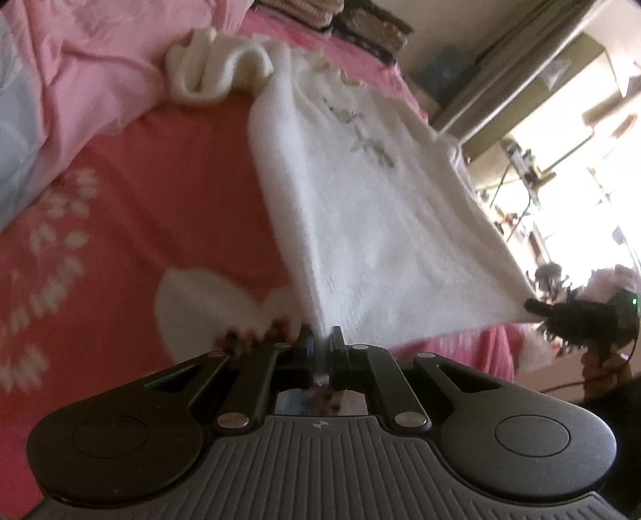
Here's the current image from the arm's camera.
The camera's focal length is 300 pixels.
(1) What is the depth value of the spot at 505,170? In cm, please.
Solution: 173.1cm.
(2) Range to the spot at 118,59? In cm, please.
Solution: 22.4cm.
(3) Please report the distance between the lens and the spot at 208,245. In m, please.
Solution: 0.255m.
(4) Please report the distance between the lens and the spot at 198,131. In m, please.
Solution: 0.310m.
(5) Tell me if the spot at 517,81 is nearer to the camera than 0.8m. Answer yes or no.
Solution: No.
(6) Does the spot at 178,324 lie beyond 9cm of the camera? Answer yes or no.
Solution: Yes.
